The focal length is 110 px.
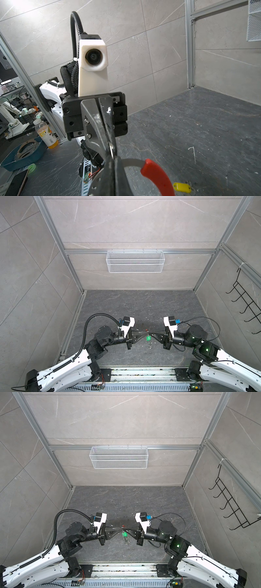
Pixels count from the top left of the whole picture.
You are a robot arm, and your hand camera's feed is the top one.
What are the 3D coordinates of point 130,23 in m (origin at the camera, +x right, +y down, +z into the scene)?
(-0.006, -0.413, 0.656)

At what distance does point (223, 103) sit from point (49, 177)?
3.101ft

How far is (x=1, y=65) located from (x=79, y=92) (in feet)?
2.758

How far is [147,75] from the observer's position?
80.0 cm

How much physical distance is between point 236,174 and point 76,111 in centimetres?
49.4

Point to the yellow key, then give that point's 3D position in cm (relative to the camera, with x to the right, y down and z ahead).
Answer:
[182, 187], at (15.6, 25.9, 36.6)

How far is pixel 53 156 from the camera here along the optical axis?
1.906 feet

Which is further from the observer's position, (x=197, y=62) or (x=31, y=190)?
(x=197, y=62)

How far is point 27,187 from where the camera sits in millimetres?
452

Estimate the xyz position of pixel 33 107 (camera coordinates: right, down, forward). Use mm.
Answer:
(-931, 83, 934)

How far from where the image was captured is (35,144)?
0.633 meters

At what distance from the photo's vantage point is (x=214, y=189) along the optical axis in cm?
35.7

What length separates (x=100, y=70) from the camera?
0.141m

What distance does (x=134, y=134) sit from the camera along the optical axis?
1.963ft

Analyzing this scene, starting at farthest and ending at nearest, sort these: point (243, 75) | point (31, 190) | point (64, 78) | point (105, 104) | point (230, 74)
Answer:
point (230, 74) → point (243, 75) → point (31, 190) → point (64, 78) → point (105, 104)

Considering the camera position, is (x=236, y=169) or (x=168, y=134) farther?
(x=168, y=134)

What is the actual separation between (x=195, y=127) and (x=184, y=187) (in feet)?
0.878

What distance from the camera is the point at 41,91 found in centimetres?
38.1
